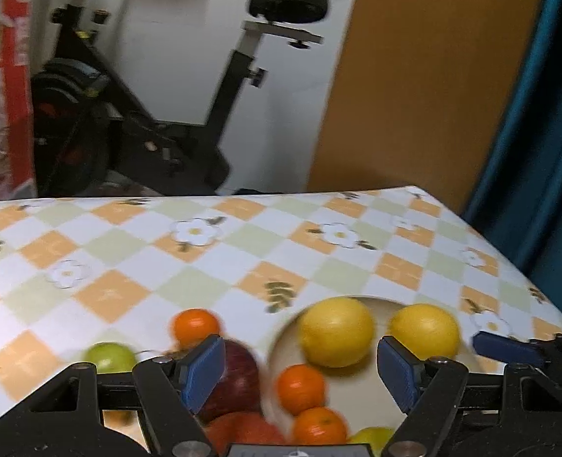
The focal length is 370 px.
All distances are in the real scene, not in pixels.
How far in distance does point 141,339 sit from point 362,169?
1.680 feet

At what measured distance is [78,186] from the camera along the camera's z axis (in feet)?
3.69

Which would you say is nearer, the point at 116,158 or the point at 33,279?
the point at 33,279

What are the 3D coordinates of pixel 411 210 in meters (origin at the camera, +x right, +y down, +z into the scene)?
(0.213, -0.031, 0.575)

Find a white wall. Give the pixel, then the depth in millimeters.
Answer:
[169, 45], 1140 millimeters

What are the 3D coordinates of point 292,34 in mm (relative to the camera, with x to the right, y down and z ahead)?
(24, -497, 847)

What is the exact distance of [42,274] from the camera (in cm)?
31.2

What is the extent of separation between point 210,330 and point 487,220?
62.8 centimetres

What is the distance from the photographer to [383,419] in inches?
9.77

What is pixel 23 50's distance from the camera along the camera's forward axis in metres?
0.77

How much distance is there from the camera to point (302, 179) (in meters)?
1.36

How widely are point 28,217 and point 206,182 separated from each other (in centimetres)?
72.9

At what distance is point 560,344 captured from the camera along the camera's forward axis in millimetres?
195

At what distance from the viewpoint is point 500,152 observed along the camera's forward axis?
1.928ft

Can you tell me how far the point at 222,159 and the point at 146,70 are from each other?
49.7cm

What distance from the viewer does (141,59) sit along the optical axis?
1.17 metres

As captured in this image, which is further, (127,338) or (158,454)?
(127,338)
